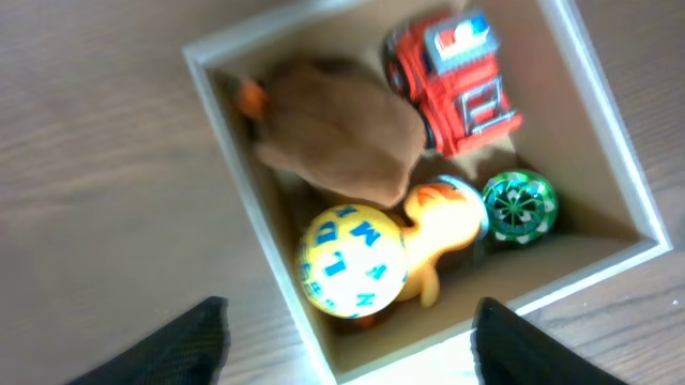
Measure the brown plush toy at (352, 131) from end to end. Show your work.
Physical size ≈ 11.5 cm
Opposite edges: (241, 84), (417, 159)
Size in pixels = √((417 − 241)² + (159 − 84)²) = 191 px
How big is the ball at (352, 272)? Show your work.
Physical size ≈ 6.0 cm
Opposite edges: (342, 207), (359, 315)
Size in pixels = √((359 − 342)² + (315 − 207)²) = 109 px
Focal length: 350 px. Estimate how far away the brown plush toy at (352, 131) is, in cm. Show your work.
Depth = focal length × physical size ÷ size in pixels = 350 × 11.5 ÷ 191 = 21.1 cm
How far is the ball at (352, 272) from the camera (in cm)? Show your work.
Depth = focal length × physical size ÷ size in pixels = 350 × 6.0 ÷ 109 = 19.3 cm
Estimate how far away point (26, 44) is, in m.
0.275
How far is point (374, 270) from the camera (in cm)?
18.5
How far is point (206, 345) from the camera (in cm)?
8.4
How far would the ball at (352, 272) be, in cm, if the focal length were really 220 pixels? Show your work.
Depth = focal length × physical size ÷ size in pixels = 220 × 6.0 ÷ 109 = 12.1 cm
